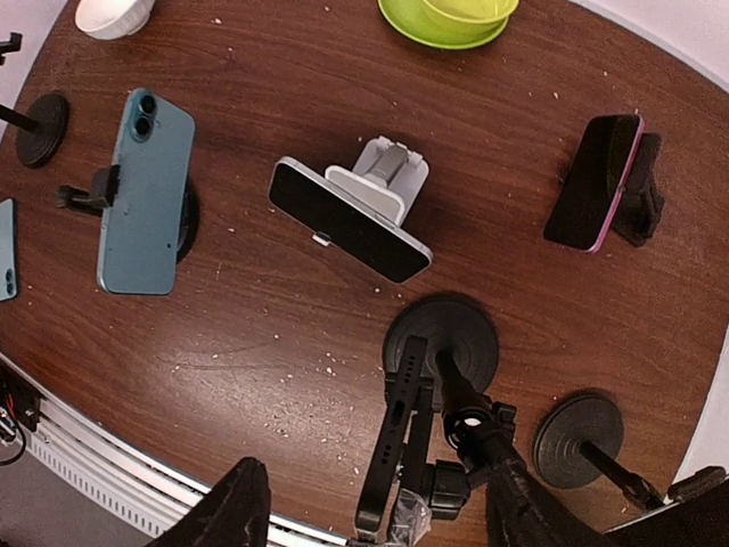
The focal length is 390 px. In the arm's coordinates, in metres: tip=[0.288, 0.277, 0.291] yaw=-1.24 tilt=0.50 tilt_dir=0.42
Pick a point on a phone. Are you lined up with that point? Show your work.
Phone: pixel (578, 225)
Where the gripper would land: (378, 461)
Error right in the picture ≈ 0.172 m
Error up in the picture ≈ 0.109 m
Picture right, in the arm's axes = (cos(yaw), sin(yaw)) = (cos(-1.24), sin(-1.24)) = (0.325, -0.946)
Picture up, in the arm's axes = (-sin(yaw), cos(yaw)) = (0.946, 0.325)
Move = error right · picture right + error up · picture up = 0.172 · (0.325, -0.946) + 0.109 · (0.946, 0.325) = (0.159, -0.127) m
Target = tip + move = (0.288, 0.277) + (0.159, -0.127) = (0.447, 0.150) m
Distance to move = √(0.159² + (-0.127)²) = 0.203 m
Lined up (within 0.02 m)? 0.203 ≥ 0.02, so no
